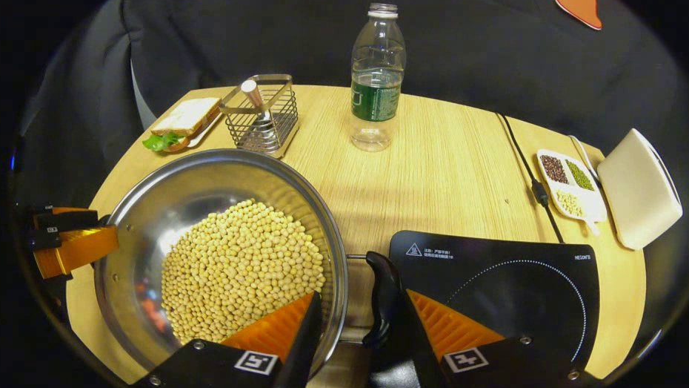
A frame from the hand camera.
The camera is separated from the induction cooktop near [512, 285] by 16.1 centimetres.
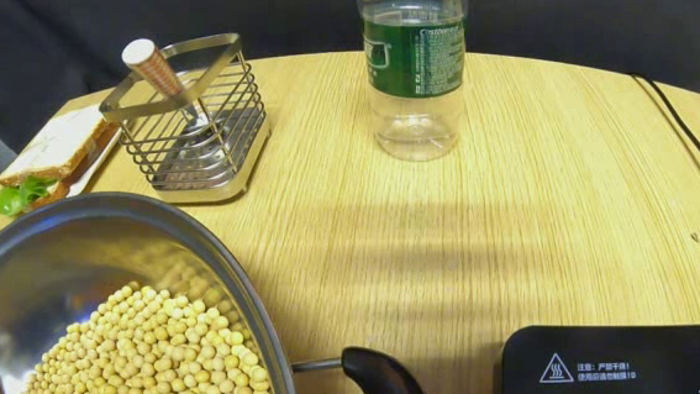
The camera is separated from the plastic bottle near [411, 20] by 19.5 centimetres.
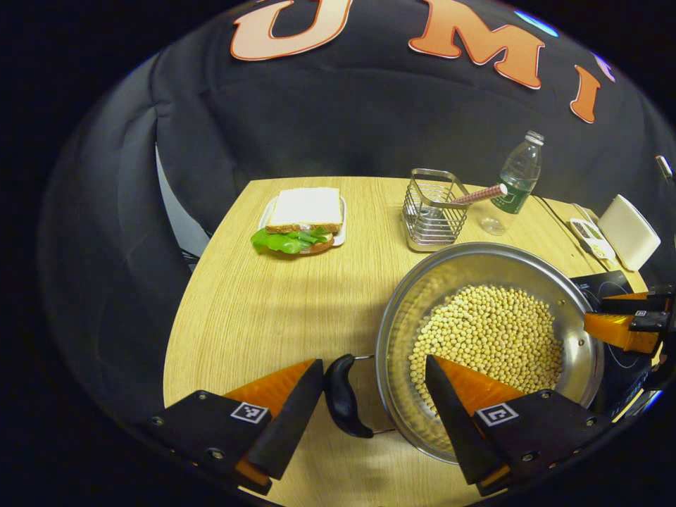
The camera is separated from the tabletop near [260, 303] by 23.9 centimetres.
